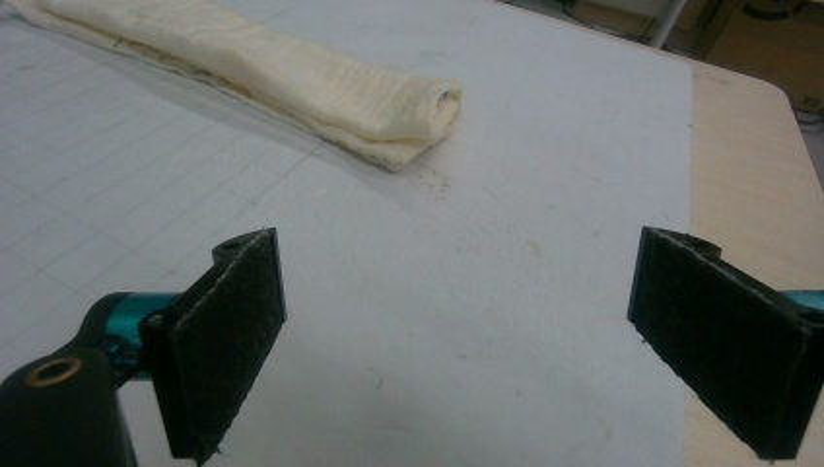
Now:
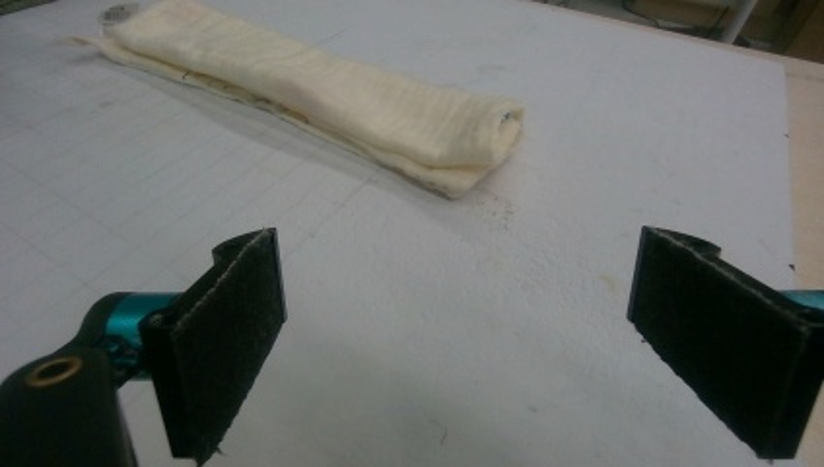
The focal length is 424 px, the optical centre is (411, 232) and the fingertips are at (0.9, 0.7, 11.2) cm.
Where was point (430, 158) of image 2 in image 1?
[372, 132]
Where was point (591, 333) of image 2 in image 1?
[517, 291]
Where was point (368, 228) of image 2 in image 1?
[310, 197]
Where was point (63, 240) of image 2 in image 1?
out of view
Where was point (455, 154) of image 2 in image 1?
[395, 128]
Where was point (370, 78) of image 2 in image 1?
[314, 55]
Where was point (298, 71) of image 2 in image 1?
[240, 44]
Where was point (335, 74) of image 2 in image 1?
[278, 50]
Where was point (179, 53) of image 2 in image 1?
[110, 19]
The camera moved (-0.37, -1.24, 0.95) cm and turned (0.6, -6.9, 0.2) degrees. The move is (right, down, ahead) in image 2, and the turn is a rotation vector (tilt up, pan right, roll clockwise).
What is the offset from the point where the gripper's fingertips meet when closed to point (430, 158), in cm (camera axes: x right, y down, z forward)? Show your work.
Match in image 1: (372, 132)
Lens distortion: small
Without the rotation = (372, 132) rotated by (-0.6, 6.9, -0.2) degrees = (423, 137)
Shift in y = 137 - 158 = -21 px
Pixels from centre = 137 - 232 = -95 px
Depth = (focal length * move down - pixels from centre * move ahead) / shift = (424 * (-1.24) - (-95) * 0.95) / (-21) = (-525.76 - (-90.25)) / (-21) = -435.51 / (-21) = 20.7 cm
Right of the camera = (x - centre x) * depth / focal length = (430 - 411) * 20.7 / 424 = 0.9 cm
Down from the camera = (y - centre y) * depth / focal length = (158 - 232) * 20.7 / 424 = -3.6 cm
From the fingertips = (right, down, depth) - fingertips = (0.9, -3.6, 20.7) - (0.9, 0.7, 11.2) = (0.0, -4.3, 9.5) cm
Would closing now pinch that exact spot? no
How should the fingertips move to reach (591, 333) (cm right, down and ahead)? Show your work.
Match in image 1: (517, 291)
Lens distortion: small
Without the rotation = (517, 291) rotated by (-0.6, 6.9, -0.2) degrees = (574, 297)
Shift in y = 297 - 333 = -36 px
Pixels from centre = 297 - 232 = 65 px
Depth = (focal length * move down - pixels from centre * move ahead) / shift = (424 * (-1.24) - 65 * 0.95) / (-36) = (-525.76 - 61.75) / (-36) = -587.51 / (-36) = 16.3 cm
Right of the camera = (x - centre x) * depth / focal length = (591 - 411) * 16.3 / 424 = 6.9 cm
Down from the camera = (y - centre y) * depth / focal length = (333 - 232) * 16.3 / 424 = 3.9 cm
From the fingertips = (right, down, depth) - fingertips = (6.9, 3.9, 16.3) - (0.9, 0.7, 11.2) = (6.0, 3.2, 5.1) cm
Would closing now pinch that exact spot? no
